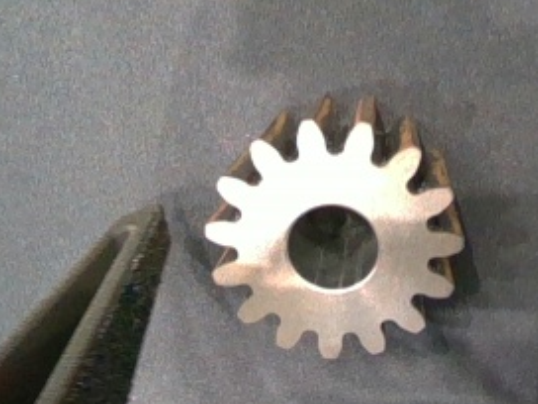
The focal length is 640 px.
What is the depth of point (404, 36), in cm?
11.6
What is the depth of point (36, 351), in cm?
8.8
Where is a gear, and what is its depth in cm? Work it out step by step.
Position in the image: (337, 250)
Opposite edges: (221, 260), (453, 199)
Span in pixels = sqrt((453 - 221)^2 + (260 - 199)^2) = 240 px
True span: about 4.1 cm
Depth = focal length * true span / span in pixels = 640 * 4.1 / 240 = 10.9 cm
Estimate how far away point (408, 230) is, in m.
0.105
